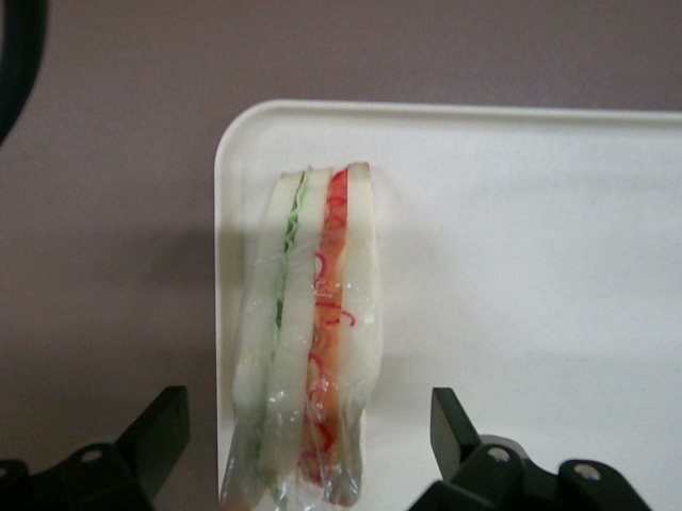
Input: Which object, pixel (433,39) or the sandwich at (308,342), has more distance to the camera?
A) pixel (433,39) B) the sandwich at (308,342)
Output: A) pixel (433,39)
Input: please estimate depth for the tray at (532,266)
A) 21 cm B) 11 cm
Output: A) 21 cm
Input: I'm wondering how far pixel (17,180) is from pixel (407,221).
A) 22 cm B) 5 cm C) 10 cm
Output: A) 22 cm
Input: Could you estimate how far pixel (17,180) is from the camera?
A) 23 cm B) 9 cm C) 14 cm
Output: A) 23 cm
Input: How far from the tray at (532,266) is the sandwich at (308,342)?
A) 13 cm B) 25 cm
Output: A) 13 cm
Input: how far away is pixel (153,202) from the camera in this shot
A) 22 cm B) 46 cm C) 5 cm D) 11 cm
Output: A) 22 cm
